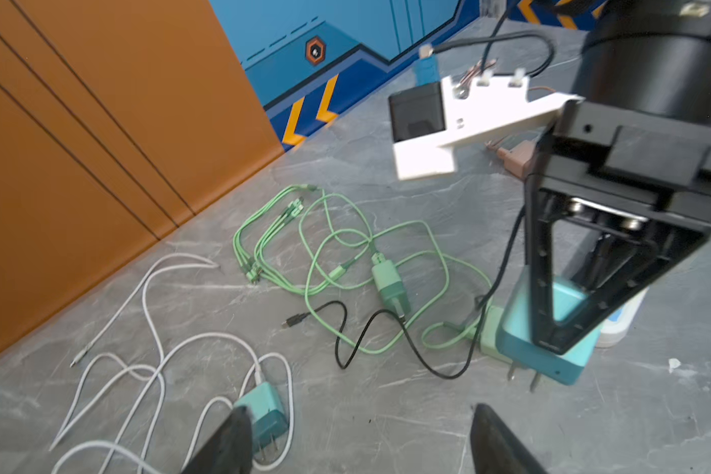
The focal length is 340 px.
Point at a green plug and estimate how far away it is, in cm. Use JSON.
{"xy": [386, 275], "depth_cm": 36.4}
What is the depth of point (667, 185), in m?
0.12
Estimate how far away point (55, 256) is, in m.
0.53
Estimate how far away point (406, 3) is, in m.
0.69
